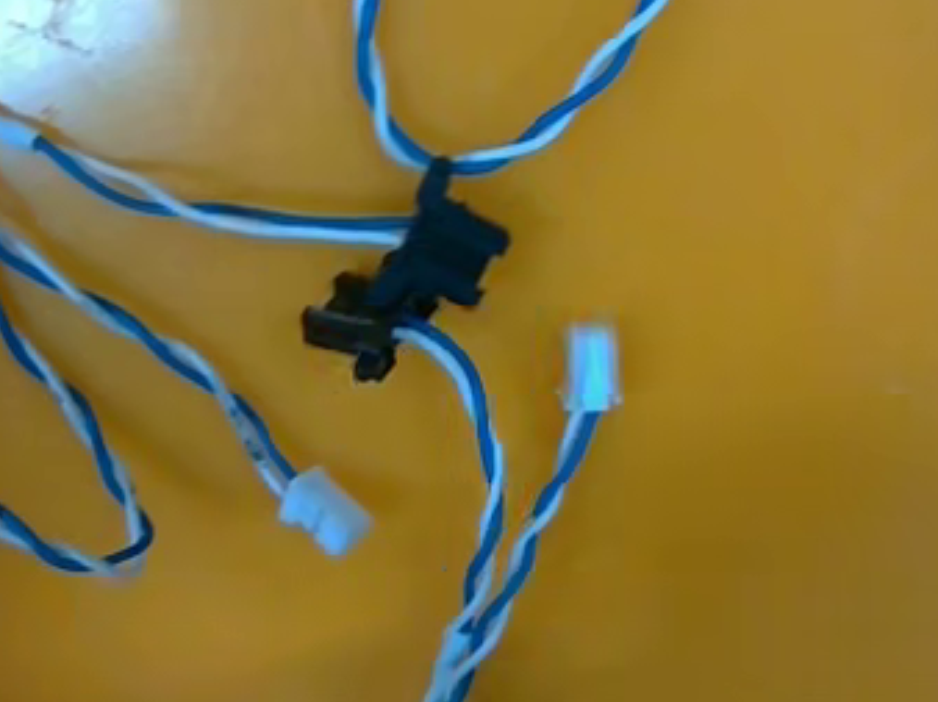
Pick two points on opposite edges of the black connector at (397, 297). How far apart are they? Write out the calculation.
Physical span ≈ 1.9 cm
Edge pixels: (349, 354), (473, 211)
Span in pixels = √((473 − 349)² + (354 − 211)²) = 189 px
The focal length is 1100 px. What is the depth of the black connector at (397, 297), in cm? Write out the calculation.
Depth = focal length × physical span / span in pixels = 1100 × 1.9 / 189 = 11.1 cm
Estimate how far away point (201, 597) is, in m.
0.122
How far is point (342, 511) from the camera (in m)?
0.114
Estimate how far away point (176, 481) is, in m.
0.119
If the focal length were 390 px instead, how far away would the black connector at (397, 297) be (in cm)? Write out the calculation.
Depth = focal length × physical span / span in pixels = 390 × 1.9 / 189 = 3.9 cm
